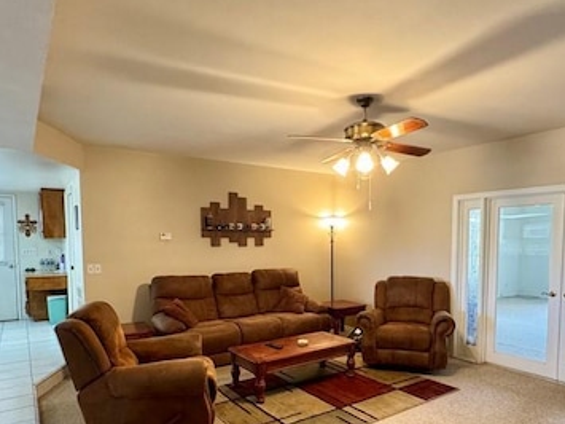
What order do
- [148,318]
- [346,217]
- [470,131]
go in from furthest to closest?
[346,217] > [148,318] > [470,131]

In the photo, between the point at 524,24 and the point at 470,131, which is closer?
the point at 524,24

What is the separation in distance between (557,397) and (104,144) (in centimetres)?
548

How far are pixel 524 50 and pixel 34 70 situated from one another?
2.67 meters

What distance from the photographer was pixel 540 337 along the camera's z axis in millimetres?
4064

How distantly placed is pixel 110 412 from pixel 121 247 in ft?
9.26

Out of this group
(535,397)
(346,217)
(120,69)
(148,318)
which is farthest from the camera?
(346,217)

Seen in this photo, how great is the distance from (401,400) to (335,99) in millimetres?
2672

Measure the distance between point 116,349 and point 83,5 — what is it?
2172 mm

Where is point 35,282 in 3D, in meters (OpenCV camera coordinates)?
(-3.98, 1.22, 6.99)

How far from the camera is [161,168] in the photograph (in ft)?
18.1

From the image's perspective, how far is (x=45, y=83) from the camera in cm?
319

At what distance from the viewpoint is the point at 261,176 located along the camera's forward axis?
6.21 meters

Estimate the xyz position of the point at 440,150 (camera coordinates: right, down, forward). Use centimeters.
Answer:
(198, -72, 508)

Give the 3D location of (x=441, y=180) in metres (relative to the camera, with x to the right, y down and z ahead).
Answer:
(2.03, -0.36, 5.11)

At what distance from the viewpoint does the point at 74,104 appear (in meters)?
3.65

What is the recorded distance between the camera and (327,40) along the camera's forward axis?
7.97ft

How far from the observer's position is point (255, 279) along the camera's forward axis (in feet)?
18.8

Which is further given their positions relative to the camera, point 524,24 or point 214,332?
point 214,332

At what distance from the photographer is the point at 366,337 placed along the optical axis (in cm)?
445

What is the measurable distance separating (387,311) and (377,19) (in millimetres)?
3682

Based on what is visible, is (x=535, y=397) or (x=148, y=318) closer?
(x=535, y=397)

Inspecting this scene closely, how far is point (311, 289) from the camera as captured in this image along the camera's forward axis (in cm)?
653
